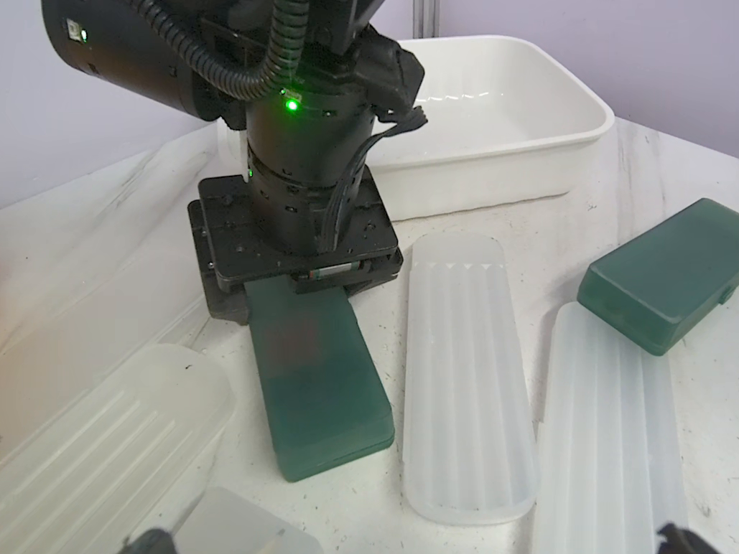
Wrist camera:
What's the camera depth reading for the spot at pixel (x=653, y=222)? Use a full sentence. The depth of the spot at pixel (x=653, y=222) is 16.9 inches.
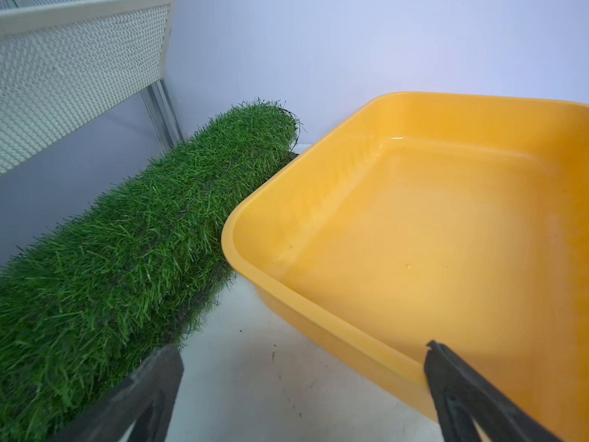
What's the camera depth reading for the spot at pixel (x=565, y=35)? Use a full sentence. The depth of the spot at pixel (x=565, y=35) is 11.6 inches.
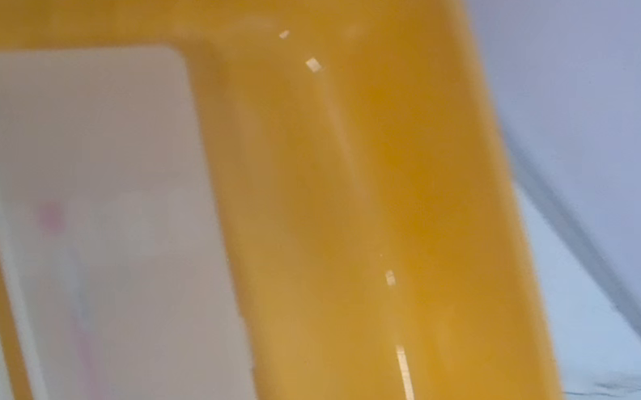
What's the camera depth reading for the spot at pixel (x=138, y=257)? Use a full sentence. The depth of the spot at pixel (x=138, y=257) is 7.0 inches.
